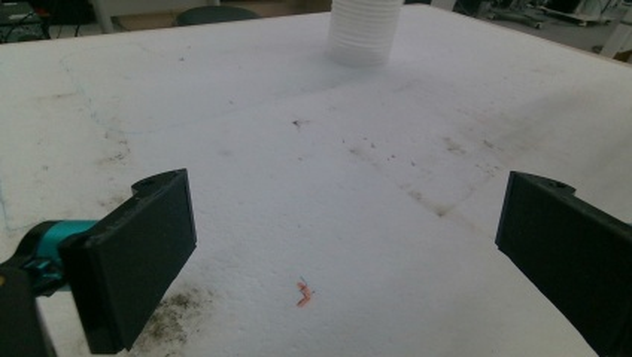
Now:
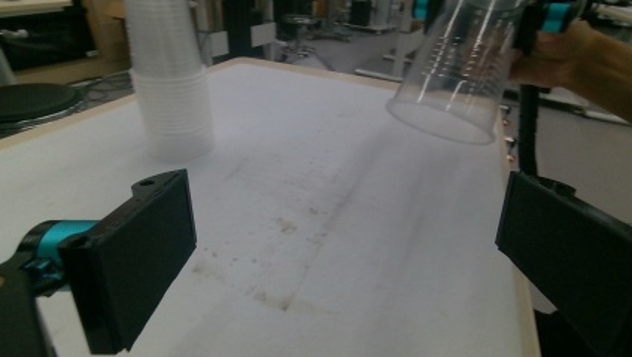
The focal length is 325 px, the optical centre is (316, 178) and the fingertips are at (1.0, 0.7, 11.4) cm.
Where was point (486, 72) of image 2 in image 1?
out of view
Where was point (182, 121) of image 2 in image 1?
[364, 37]
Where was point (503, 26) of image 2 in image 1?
out of view
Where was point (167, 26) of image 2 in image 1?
out of view
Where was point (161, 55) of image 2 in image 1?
out of view
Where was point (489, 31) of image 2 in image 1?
out of view
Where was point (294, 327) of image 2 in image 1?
[448, 235]
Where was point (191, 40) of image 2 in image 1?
out of view
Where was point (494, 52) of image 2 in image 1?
out of view
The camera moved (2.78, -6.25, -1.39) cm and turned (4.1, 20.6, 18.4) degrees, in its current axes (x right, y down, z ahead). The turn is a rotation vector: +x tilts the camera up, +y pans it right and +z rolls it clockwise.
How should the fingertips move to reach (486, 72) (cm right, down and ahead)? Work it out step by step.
Match in image 1: out of view, so can't triangulate
Depth by eye ≈ 18.0 cm
Right of the camera ≈ 9.5 cm
Down from the camera ≈ -6.0 cm
Offset = (right, down, depth) - fingertips = (9.5, -6.0, 18.0) - (1.0, 0.7, 11.4) = (8.5, -6.7, 6.6) cm
Between the fingers? no
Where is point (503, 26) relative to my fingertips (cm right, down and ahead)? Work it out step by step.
Match in image 1: out of view, so can't triangulate
Depth by eye ≈ 18.4 cm
Right of the camera ≈ 10.7 cm
Down from the camera ≈ -8.8 cm
Offset = (right, down, depth) - fingertips = (10.7, -8.8, 18.4) - (1.0, 0.7, 11.4) = (9.7, -9.5, 7.0) cm
Between the fingers? no
